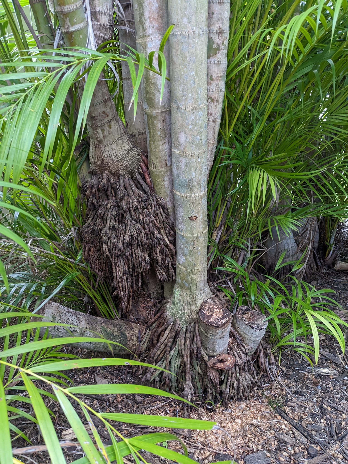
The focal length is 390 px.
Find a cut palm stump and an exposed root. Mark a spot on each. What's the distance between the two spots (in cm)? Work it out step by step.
Cut palm stump: pixel (249, 327), depth ≈ 114.0 cm
Exposed root: pixel (126, 233), depth ≈ 109.4 cm
Gap in the image plane ≈ 45.2 cm
Depth gap = 114.0 - 109.4 = 4.6 cm
Total distance = sqrt(gap in the image plane^2 + depth gap^2) = sqrt(45.2^2 + 4.6^2) = 45.4 cm
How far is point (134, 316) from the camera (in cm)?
132.3
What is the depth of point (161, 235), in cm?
114.5
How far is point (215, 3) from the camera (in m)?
0.955
